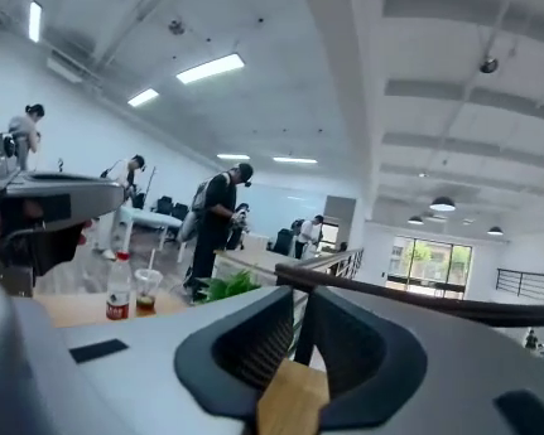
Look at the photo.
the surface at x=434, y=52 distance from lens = 1.5 m
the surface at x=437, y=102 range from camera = 2.2 m
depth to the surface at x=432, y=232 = 5.7 m
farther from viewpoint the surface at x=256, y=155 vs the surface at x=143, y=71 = The surface at x=256, y=155
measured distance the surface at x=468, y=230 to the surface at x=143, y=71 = 11.5 m
